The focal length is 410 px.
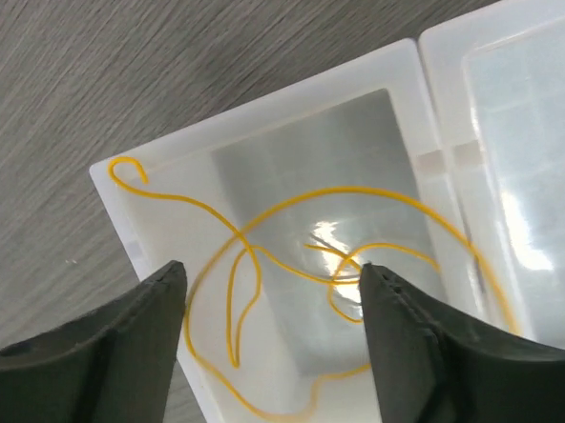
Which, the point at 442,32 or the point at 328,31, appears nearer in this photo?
the point at 442,32

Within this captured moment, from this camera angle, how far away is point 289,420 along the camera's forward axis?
8.38 inches

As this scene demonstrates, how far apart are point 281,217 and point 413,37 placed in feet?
0.35

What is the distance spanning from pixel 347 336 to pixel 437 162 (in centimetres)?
14.2

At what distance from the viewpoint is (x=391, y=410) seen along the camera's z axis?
10.4 cm

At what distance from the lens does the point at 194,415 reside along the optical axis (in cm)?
29.1

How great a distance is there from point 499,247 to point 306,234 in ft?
0.37

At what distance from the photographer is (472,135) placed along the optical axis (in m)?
0.11

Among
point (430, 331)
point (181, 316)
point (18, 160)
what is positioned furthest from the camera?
point (18, 160)

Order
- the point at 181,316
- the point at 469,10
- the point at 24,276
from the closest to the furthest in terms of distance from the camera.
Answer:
1. the point at 181,316
2. the point at 469,10
3. the point at 24,276

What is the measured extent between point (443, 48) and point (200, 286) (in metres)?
0.13

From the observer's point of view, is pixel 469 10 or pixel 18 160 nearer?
pixel 469 10

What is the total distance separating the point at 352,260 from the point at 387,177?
4.8cm

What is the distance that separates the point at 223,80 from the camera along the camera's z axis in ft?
0.68

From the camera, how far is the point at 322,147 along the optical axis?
7.96 inches

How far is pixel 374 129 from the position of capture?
7.57 inches

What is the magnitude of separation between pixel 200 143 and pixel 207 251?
6.6 cm

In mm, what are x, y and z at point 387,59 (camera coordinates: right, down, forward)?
(28, -41, 112)

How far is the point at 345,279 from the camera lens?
221 mm

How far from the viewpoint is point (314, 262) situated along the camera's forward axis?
0.730ft

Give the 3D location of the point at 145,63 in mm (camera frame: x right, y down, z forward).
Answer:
(-71, -77, 217)

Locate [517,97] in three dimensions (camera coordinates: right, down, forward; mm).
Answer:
(98, -47, 170)

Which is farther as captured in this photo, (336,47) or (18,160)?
(18,160)
